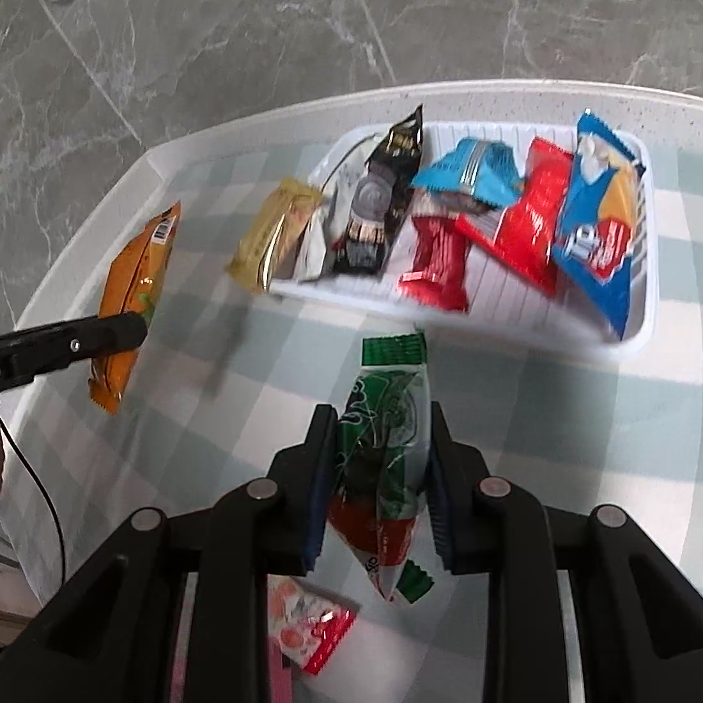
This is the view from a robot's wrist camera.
Query: Which direction, as seen by the camera, would carry the gold packet at x=283, y=216 toward the blue roll-cake packet at x=478, y=176 rather than away from it: right or left?
Result: Right
Query: Would the centre of the photo get closer to the blue roll-cake packet at x=478, y=176 if the blue roll-cake packet at x=478, y=176 were nudged slightly rightward?
Result: No
Query: If a spotlight crossed the photo starting at the right edge, would it light the white tray at x=510, y=312 before or after lighting the centre?
Result: Before
